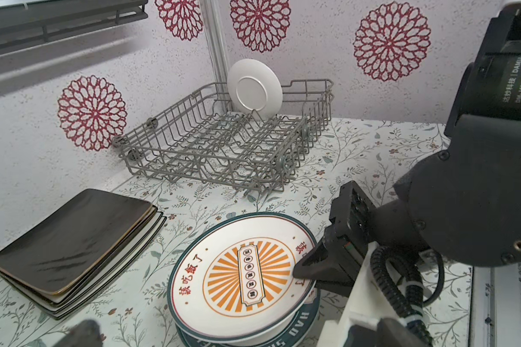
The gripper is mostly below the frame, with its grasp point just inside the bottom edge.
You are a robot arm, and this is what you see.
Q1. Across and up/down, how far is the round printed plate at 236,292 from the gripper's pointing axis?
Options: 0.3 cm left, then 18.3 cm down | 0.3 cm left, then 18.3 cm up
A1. 0.3 cm left, then 18.3 cm down

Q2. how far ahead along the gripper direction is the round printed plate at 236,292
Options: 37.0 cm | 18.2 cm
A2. 18.2 cm

